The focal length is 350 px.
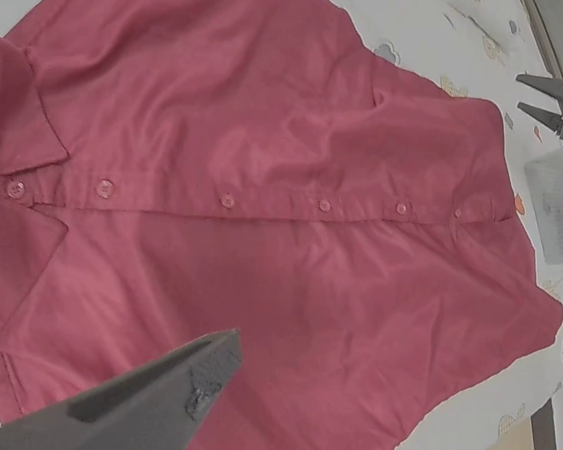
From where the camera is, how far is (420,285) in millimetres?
336

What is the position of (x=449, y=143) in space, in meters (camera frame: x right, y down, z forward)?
(0.200, -0.097, 0.376)

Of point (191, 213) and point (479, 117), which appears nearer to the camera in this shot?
point (191, 213)

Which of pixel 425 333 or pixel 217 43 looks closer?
pixel 217 43

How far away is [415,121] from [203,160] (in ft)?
0.762

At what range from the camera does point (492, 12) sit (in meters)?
0.529

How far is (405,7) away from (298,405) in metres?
0.547

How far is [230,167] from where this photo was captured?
0.282m

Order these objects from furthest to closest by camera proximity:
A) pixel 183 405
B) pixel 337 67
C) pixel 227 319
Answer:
pixel 337 67
pixel 227 319
pixel 183 405

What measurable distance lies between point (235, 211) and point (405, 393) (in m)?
0.224

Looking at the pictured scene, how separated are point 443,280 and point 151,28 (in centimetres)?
36.2

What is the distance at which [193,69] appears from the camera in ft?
0.875

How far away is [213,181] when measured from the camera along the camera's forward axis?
27.3cm

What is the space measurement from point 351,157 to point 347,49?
0.120m

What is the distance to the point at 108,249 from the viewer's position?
0.231 metres

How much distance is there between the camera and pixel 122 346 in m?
0.222

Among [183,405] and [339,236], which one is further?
[339,236]

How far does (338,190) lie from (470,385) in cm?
27.0

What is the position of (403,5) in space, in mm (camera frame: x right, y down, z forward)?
(173, -344, 450)

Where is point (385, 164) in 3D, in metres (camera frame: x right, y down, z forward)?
(0.108, -0.063, 0.348)

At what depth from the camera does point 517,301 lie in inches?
15.60

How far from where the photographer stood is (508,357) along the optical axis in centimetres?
37.4

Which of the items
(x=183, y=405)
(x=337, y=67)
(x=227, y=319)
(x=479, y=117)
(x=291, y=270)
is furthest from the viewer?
(x=479, y=117)
